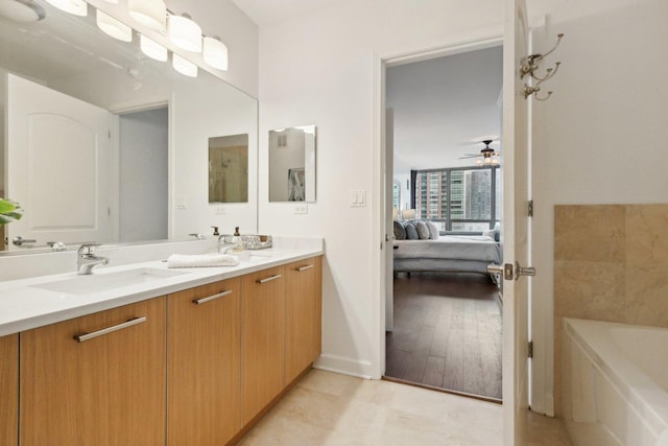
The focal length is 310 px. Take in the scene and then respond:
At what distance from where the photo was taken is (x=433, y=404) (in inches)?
67.8

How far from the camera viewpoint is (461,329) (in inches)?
112

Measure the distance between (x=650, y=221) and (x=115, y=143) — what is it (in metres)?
2.60

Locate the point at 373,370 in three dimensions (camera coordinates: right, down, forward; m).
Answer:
(0.25, 0.95, 1.99)

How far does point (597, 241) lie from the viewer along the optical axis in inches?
62.1

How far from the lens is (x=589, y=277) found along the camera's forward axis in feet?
5.23

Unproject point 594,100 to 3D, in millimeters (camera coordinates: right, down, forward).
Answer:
(1320, -619, 1565)

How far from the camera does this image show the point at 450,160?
25.3 feet

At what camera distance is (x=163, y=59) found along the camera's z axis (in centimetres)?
169

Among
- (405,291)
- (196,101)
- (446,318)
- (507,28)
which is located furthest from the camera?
(405,291)

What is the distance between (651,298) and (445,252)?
3587 millimetres

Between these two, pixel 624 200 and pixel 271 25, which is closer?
pixel 624 200

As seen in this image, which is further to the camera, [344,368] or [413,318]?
[413,318]

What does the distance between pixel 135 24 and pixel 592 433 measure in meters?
2.72

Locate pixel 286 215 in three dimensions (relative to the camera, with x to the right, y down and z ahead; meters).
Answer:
(-0.35, -0.05, 2.26)

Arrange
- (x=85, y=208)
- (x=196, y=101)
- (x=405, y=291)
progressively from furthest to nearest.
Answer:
1. (x=405, y=291)
2. (x=196, y=101)
3. (x=85, y=208)

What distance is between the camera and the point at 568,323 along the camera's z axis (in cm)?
155

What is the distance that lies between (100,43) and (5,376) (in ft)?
4.68

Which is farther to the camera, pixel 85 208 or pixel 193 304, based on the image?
pixel 85 208

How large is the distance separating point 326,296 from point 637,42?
7.04 feet

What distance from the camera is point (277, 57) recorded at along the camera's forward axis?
2283 mm

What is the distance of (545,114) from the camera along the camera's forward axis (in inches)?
64.7

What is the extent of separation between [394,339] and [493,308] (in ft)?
5.00
